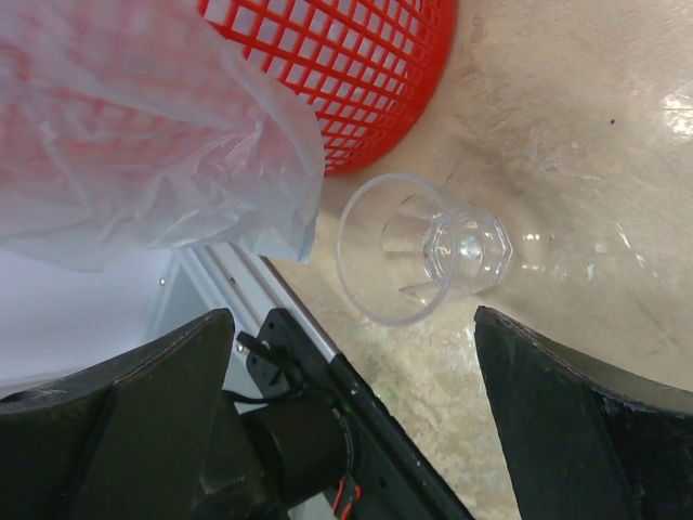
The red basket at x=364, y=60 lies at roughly 186 millimetres from the camera.
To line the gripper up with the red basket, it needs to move 5 millimetres to the right.
